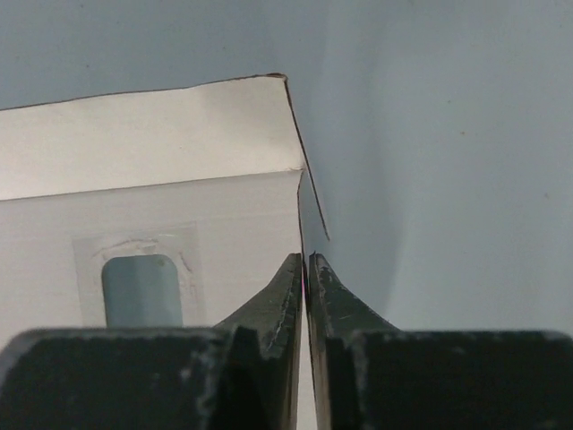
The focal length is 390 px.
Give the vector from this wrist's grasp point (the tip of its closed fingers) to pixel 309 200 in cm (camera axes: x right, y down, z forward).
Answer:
(0.6, -2.6, 7.3)

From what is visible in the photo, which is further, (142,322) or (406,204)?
(142,322)

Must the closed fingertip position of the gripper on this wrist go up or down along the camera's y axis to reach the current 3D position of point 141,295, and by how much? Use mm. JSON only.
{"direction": "down", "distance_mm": 32}

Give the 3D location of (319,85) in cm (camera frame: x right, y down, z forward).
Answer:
(1.8, -7.2, 21.2)

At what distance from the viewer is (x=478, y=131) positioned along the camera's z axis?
0.20 m

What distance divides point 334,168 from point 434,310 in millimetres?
102

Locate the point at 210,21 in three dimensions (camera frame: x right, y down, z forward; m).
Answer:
(-0.042, -0.108, 0.217)

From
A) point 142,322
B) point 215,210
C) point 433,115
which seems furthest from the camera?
point 142,322

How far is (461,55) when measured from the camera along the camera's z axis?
19.7 cm

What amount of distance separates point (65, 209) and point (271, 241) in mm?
128

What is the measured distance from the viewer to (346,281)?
0.23m

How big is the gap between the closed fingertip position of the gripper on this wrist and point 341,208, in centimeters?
7.9

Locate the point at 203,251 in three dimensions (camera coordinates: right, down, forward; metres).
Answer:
(-0.048, 0.021, 0.229)

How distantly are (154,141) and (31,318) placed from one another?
0.14 meters

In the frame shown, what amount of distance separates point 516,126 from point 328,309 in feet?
0.56

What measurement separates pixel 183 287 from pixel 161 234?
0.03m

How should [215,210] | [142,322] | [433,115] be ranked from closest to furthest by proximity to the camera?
1. [433,115]
2. [215,210]
3. [142,322]

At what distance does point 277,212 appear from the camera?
221mm

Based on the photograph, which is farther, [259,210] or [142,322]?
[142,322]

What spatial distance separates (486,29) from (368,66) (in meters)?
0.06

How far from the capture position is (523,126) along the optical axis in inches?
7.78

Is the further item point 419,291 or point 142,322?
point 142,322

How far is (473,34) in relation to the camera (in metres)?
0.20

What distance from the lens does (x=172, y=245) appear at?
232 millimetres

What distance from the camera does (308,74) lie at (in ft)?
0.70

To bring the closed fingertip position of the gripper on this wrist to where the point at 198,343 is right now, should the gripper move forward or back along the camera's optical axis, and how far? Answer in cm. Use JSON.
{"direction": "back", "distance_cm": 11.6}

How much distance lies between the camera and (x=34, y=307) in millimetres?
252
